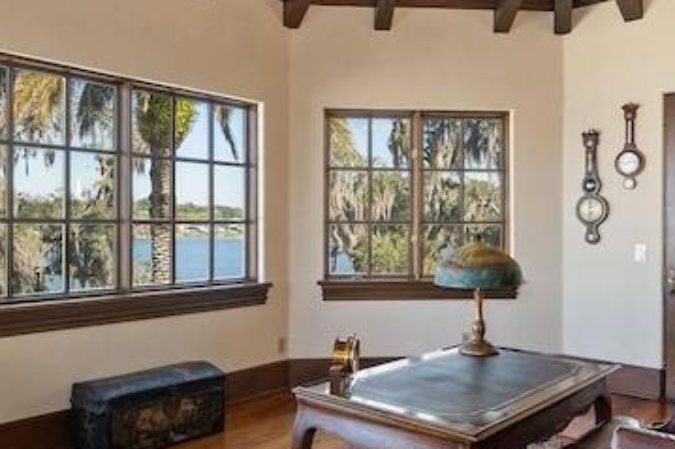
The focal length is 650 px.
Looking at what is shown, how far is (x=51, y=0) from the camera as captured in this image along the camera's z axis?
368 centimetres

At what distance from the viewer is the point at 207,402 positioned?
3987mm

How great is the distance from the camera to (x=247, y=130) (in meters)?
4.90

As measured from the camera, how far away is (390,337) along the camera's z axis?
16.7 ft

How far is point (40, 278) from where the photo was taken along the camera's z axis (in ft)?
12.3

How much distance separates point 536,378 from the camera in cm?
247

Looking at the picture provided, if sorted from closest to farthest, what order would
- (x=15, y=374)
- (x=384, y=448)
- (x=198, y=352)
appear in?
(x=384, y=448)
(x=15, y=374)
(x=198, y=352)

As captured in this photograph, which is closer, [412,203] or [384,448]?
[384,448]

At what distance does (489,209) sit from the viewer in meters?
5.23

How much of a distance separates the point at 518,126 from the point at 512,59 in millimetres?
548

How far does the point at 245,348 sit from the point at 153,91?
1932 millimetres

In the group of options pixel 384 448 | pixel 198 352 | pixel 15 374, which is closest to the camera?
pixel 384 448

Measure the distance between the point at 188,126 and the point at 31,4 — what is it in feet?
4.11

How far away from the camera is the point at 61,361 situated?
3.74m

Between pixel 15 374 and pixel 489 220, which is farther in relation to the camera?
pixel 489 220

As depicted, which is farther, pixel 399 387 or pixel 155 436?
pixel 155 436

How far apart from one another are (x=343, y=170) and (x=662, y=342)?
2.74m

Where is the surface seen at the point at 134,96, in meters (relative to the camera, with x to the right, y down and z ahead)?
(-1.30, -0.82, 4.18)

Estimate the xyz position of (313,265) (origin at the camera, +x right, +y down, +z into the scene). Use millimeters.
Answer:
(-186, 323, 5066)

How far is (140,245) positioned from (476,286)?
99.0 inches

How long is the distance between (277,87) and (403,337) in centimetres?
219

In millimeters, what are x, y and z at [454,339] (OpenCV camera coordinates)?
(930, 909, 5108)

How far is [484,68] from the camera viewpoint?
513cm
